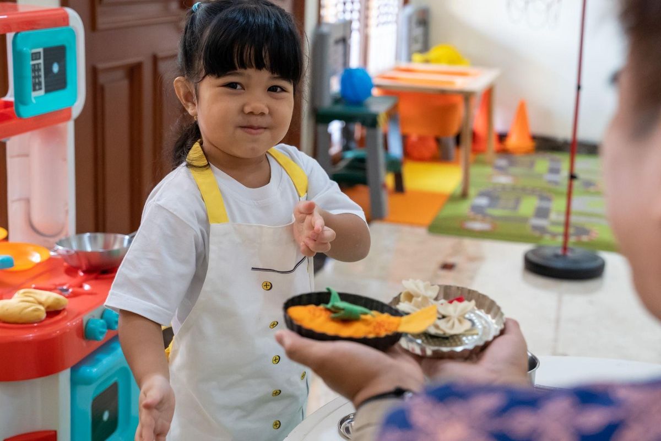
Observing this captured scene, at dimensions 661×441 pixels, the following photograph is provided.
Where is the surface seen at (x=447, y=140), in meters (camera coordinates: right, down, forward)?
(0.82, -0.56, 5.70)

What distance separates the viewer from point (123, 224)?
104 inches

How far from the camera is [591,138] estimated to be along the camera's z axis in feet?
20.1

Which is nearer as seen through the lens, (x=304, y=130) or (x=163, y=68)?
(x=163, y=68)

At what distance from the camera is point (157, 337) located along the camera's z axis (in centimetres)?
109

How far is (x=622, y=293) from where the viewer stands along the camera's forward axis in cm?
342

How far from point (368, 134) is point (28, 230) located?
259 centimetres

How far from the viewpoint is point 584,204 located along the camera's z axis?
463 centimetres

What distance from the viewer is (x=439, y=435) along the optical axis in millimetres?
529

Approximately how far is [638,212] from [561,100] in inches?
233

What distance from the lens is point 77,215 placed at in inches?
91.9

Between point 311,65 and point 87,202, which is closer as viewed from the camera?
point 87,202

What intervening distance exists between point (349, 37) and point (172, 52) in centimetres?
184

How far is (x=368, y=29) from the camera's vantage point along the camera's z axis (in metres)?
5.40

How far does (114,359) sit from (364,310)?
2.54 ft

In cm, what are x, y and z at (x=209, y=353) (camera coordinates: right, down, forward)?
(-18, 19, 117)

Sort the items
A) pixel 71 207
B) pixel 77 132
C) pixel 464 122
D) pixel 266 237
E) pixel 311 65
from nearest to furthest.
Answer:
pixel 266 237 < pixel 71 207 < pixel 77 132 < pixel 311 65 < pixel 464 122

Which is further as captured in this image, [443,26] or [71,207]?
[443,26]

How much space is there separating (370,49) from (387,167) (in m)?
1.33

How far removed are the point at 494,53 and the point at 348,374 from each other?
230 inches

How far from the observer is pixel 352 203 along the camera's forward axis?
1319 mm

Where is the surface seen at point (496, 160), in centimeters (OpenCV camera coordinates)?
(118, -42, 573)

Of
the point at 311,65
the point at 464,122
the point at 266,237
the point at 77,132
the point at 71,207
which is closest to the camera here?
the point at 266,237
